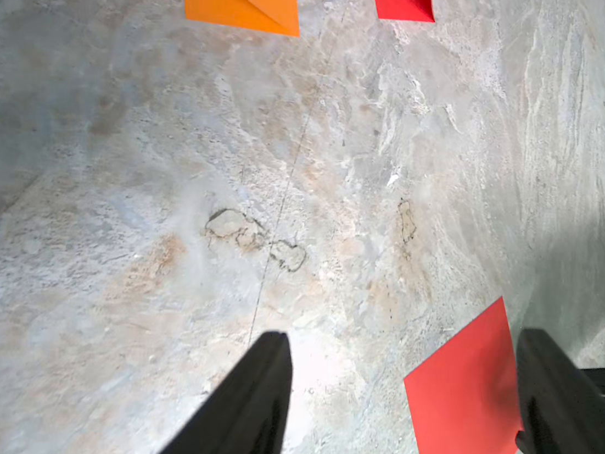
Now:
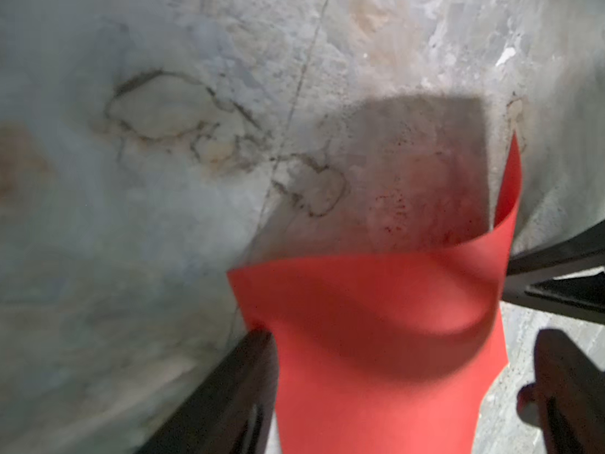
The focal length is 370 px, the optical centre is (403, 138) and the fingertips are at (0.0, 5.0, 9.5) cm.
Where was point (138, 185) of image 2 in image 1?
[215, 257]
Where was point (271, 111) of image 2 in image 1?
[269, 220]
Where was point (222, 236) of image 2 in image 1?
[247, 281]
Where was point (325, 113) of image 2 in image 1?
[294, 219]
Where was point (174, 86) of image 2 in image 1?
[230, 214]
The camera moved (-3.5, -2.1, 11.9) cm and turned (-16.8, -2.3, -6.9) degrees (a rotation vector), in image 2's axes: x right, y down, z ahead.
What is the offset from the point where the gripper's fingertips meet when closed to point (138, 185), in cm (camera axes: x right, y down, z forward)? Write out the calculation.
In image 1: (215, 257)
Lens distortion: small
With the camera's turn undone = (215, 257) rotated by (16.8, 2.3, 6.9) degrees = (235, 123)
Shift in x = 235 - 138 = 97 px
Pixels from centre = 235 - 403 = -168 px
Depth = (focal length * move right - pixels from centre * move ahead) / shift = (370 * (-3.5) - (-168) * 11.9) / 97 = (-1295 - (-1999.2)) / 97 = 704.2 / 97 = 7.3 cm
Right of the camera = (x - centre x) * depth / focal length = (138 - 403) * 7.3 / 370 = -5.2 cm
Down from the camera = (y - centre y) * depth / focal length = (185 - 138) * 7.3 / 370 = 0.9 cm
Offset = (right, down, depth) - fingertips = (-5.2, 0.9, 7.3) - (0.0, 5.0, 9.5) = (-5.2, -4.1, -2.2) cm
Between the fingers? no
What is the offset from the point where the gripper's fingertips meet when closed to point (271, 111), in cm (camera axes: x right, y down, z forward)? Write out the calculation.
In image 1: (269, 220)
Lens distortion: small, but non-square pixels can throw off triangulation
Depth by eye ≈ 9.1 cm
Right of the camera = (x - centre x) * depth / focal length = (271 - 403) * 9.1 / 370 = -3.2 cm
Down from the camera = (y - centre y) * depth / focal length = (111 - 138) * 9.1 / 370 = -0.7 cm
Offset = (right, down, depth) - fingertips = (-3.2, -0.7, 9.1) - (0.0, 5.0, 9.5) = (-3.2, -5.7, -0.4) cm
Between the fingers? no
